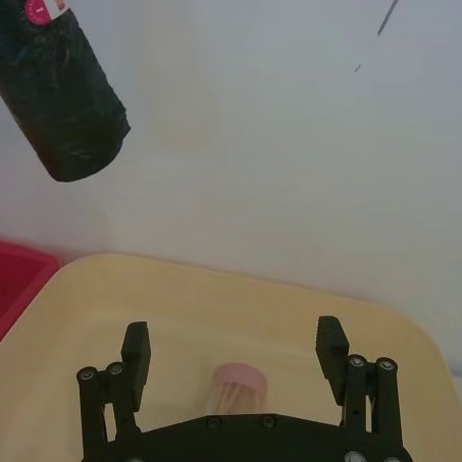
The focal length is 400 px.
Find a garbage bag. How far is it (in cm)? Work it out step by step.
Pixel: (51, 91)
Endpoints: (2, 96), (88, 43)
Size in pixels = sqrt((88 - 2)**2 + (96 - 43)**2) = 101 px
Real size ~ 4.2 cm
Depth = focal length * real size / size in pixels = 400 * 4.2 / 101 = 16.6 cm
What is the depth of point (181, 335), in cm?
40.2
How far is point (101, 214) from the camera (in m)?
0.376
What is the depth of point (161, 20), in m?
0.277
